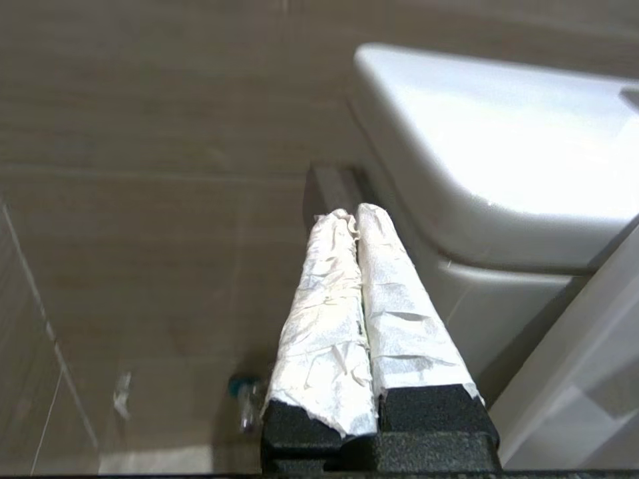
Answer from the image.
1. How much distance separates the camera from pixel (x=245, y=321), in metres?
It's 0.577 m away.
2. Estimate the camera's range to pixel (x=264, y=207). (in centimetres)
It's roughly 45.9 cm from the lens.
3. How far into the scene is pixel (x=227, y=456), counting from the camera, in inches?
Looks like 31.0 in.
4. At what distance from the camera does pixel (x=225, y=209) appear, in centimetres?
It's roughly 45.2 cm from the lens.
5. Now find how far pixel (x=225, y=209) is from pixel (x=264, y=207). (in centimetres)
~4.0 cm
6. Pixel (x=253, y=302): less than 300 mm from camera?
No.
